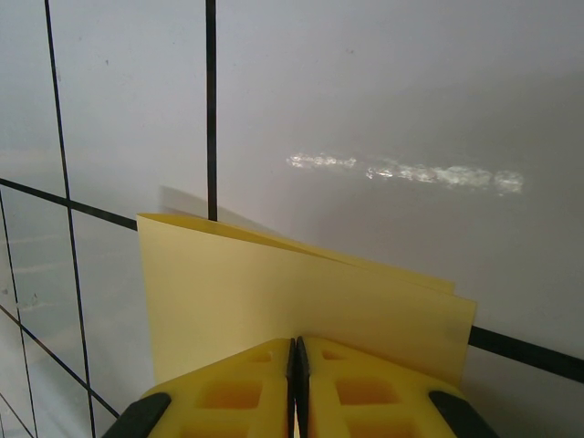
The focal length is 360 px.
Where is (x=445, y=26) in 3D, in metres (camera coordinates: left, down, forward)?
(-0.026, -0.034, 0.061)

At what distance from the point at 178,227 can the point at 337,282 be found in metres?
0.054

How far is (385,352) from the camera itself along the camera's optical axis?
0.259ft

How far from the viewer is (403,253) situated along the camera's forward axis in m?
0.073

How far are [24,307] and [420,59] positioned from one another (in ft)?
0.903

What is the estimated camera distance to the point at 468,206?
0.064 m

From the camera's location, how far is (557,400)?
2.39 inches

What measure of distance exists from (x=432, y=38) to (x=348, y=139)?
2.3cm

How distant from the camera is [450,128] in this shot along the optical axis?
6.4 centimetres

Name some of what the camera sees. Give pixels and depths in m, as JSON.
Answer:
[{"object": "sheet", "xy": [301, 292], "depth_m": 0.089}]

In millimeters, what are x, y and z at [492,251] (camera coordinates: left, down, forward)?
(-35, 5, 63)

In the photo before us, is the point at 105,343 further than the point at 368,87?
Yes

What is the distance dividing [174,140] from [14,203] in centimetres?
16.5

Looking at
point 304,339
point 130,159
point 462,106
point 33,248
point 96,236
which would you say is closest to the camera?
point 462,106

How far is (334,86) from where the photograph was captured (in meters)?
0.076

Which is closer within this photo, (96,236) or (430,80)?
(430,80)

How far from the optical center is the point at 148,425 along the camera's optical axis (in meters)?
0.055

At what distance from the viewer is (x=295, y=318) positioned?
0.092 m
